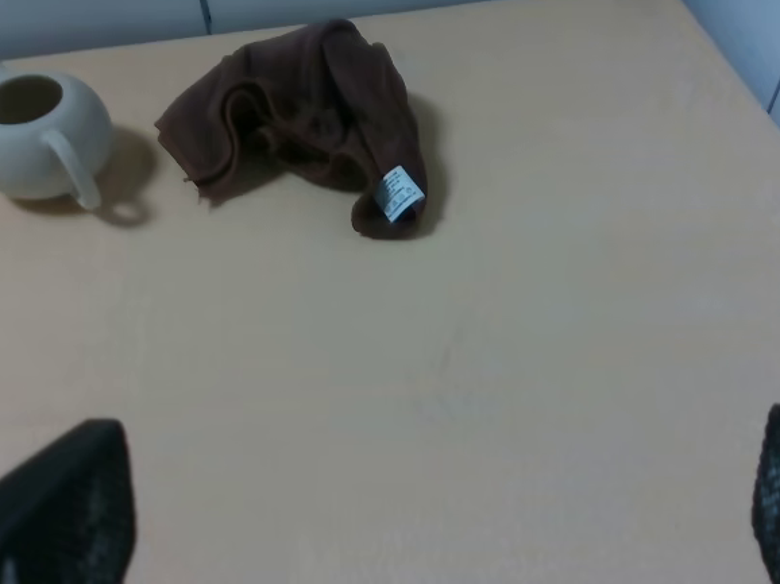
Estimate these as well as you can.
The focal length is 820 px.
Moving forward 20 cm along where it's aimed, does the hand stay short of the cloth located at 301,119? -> yes
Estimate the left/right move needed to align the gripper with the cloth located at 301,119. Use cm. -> left by 6.4
